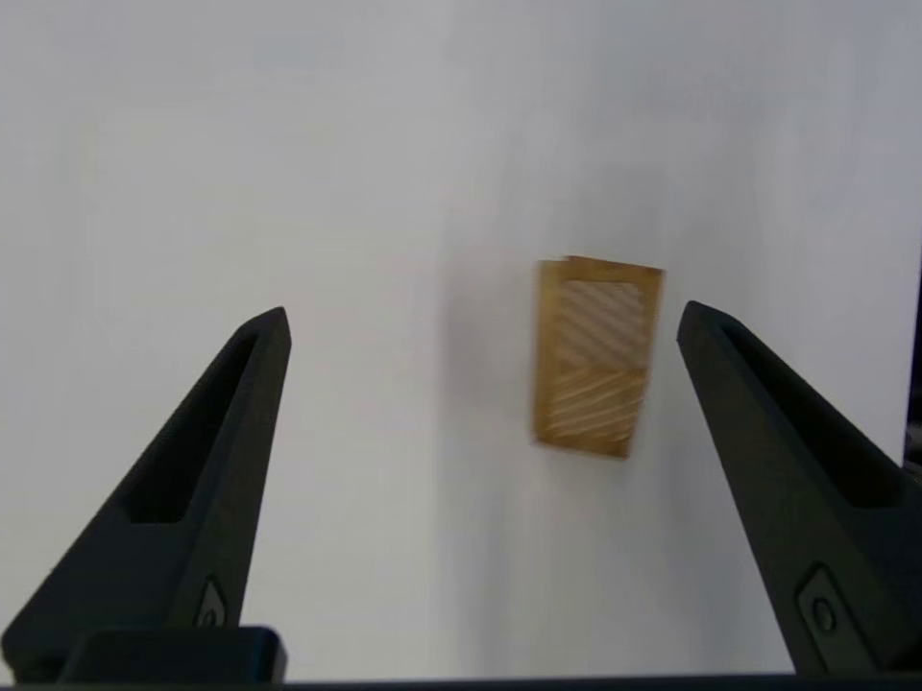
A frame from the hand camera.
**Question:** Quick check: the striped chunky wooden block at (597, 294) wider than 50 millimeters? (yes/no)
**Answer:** no

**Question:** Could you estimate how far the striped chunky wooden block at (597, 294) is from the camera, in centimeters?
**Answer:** Relative to the camera, the striped chunky wooden block at (597, 294) sits at a depth of 19.6 centimeters.

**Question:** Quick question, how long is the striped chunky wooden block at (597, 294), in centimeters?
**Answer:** The longest visible dimension of the striped chunky wooden block at (597, 294) is 6.3 centimeters.

